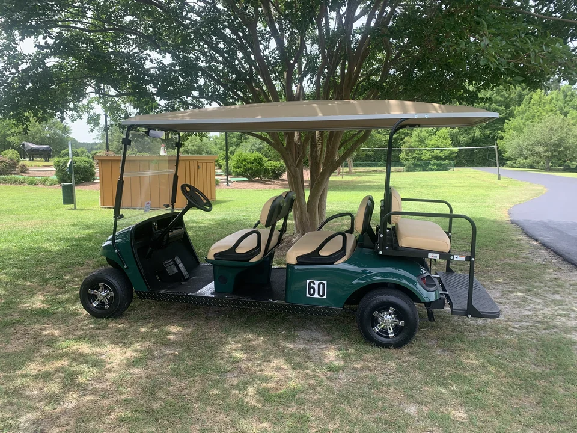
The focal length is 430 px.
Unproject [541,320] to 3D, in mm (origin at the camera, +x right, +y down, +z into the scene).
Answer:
(2304, 945, 3939)

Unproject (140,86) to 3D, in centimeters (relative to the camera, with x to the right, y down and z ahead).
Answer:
(-209, -184, 610)

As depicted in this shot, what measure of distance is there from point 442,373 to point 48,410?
2.50 m

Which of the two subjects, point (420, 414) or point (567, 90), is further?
point (567, 90)

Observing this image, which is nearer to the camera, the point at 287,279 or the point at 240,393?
the point at 240,393

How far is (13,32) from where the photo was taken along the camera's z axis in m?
5.49

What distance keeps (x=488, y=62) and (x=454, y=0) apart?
34.8 inches

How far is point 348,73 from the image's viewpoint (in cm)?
621

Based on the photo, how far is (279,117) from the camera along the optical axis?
3.18 m

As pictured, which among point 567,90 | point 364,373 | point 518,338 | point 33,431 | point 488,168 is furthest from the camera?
point 567,90

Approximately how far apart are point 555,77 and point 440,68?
2.28 m

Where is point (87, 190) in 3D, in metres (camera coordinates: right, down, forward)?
(-7.38, -0.96, 15.85)

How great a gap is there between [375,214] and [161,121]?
6996 millimetres

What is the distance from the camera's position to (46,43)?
578cm

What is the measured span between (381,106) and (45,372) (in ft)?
9.87

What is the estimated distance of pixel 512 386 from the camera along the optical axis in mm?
2799

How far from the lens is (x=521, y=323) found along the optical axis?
152 inches

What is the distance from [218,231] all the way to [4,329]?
464cm

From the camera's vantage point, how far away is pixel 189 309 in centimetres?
412

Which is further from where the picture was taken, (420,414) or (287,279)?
(287,279)

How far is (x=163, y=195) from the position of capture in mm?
4336

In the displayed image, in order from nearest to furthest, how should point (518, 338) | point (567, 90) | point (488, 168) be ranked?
point (518, 338)
point (488, 168)
point (567, 90)

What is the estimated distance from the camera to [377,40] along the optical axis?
5.25 meters
